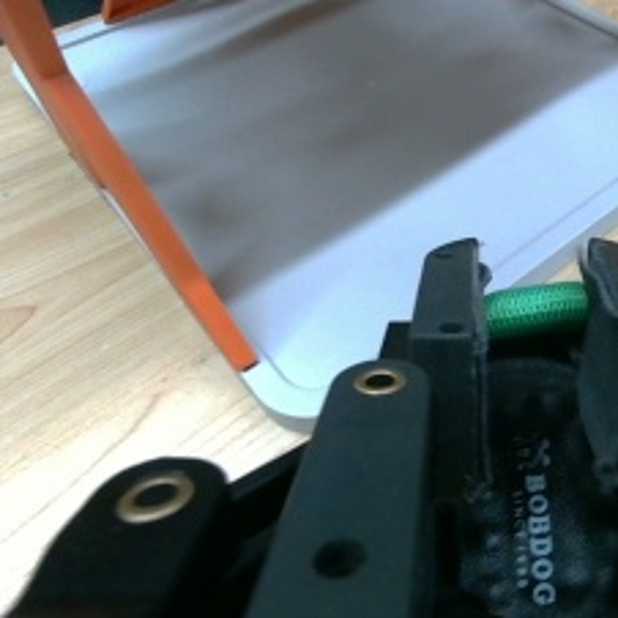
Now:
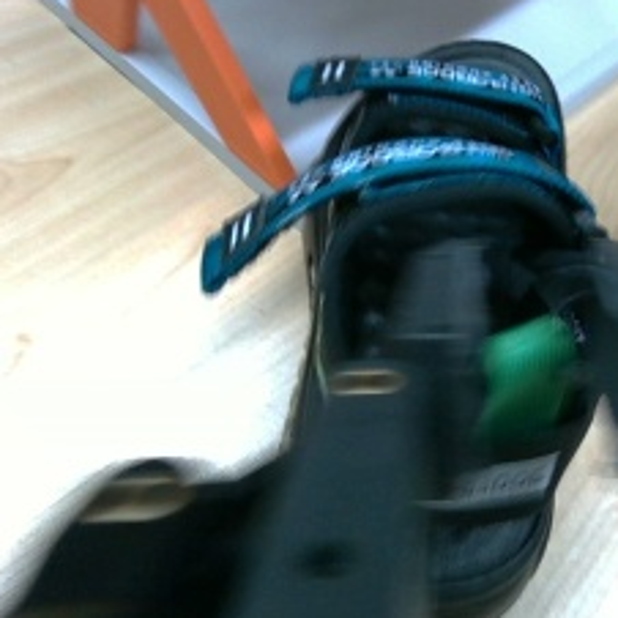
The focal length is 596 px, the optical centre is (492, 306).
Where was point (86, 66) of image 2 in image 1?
[77, 197]
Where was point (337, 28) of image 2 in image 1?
[336, 146]
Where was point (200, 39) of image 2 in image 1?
[127, 206]
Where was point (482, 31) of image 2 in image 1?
[498, 143]
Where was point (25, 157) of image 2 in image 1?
out of view
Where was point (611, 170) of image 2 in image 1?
out of view
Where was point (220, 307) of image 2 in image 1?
hidden
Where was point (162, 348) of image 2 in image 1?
hidden
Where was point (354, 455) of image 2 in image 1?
on the gripper
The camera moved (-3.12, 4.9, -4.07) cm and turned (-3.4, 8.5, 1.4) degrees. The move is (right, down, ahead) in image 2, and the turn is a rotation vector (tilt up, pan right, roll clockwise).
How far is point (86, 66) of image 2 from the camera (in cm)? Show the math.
Match in image 1: (77, 197)
Lens distortion: small
Without the rotation = (77, 197) rotated by (3.4, -8.5, -1.4) degrees = (-81, 156)
Disparity in x = -81 - 86 = -167 px
Pixels from centre = -81 - 492 = -573 px
Depth = (focal length × move right - pixels from centre × move ahead) / disparity = (596 × (-3.12) - (-573) × (-4.07)) / (-167) = (-1859.52 - 2332.11) / (-167) = -4191.63 / (-167) = 25.1 cm
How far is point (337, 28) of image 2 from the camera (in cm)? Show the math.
Match in image 1: (336, 146)
Lens distortion: small
Without the rotation = (336, 146) rotated by (3.4, -8.5, -1.4) degrees = (228, 103)
Disparity in x = 228 - 337 = -109 px
Pixels from centre = 228 - 492 = -264 px
Depth = (focal length × move right - pixels from centre × move ahead) / disparity = (596 × (-3.12) - (-264) × (-4.07)) / (-109) = (-1859.52 - 1074.48) / (-109) = -2934 / (-109) = 26.9 cm
